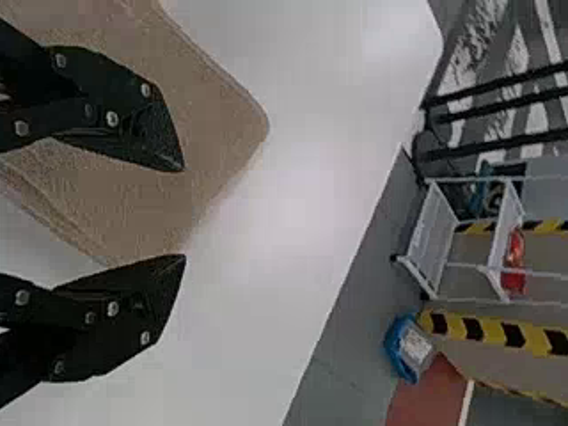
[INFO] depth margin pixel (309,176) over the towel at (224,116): 12.1 centimeters.
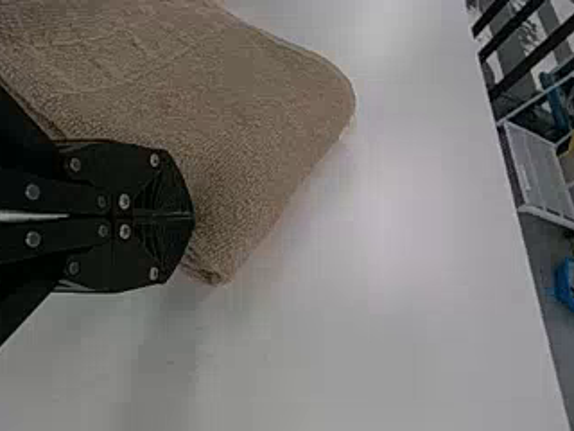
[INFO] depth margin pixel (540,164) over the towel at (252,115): 159.3 centimeters.
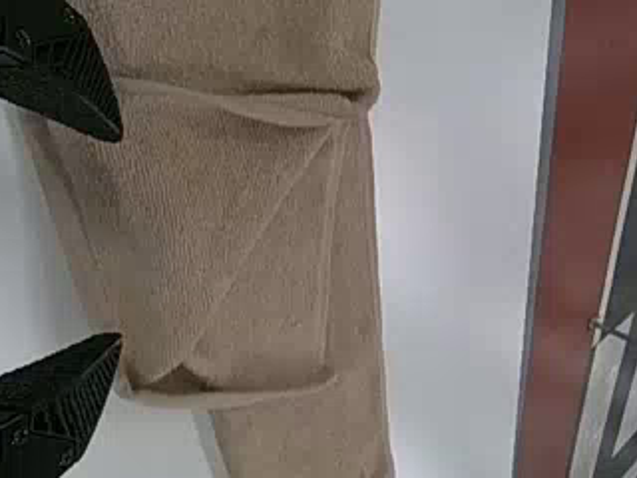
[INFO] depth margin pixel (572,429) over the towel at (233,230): 335.7 centimeters.
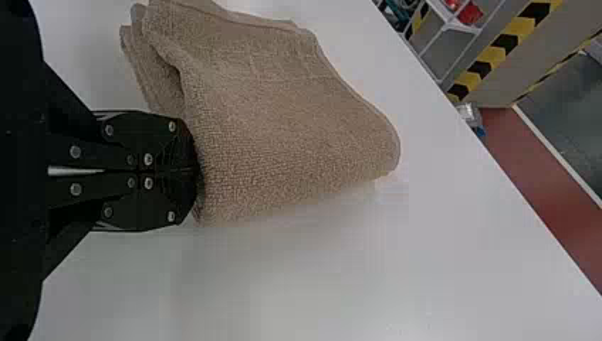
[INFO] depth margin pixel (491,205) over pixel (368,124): 6.1 centimeters.
